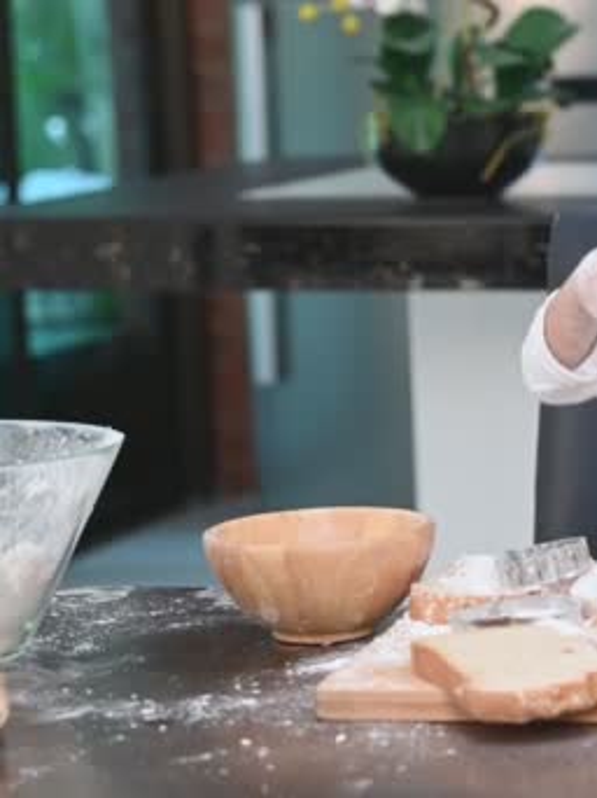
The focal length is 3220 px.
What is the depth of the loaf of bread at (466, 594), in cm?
210.9
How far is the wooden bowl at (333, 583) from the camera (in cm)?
209.6
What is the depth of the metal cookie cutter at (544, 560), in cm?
215.5
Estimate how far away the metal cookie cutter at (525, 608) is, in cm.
206.1
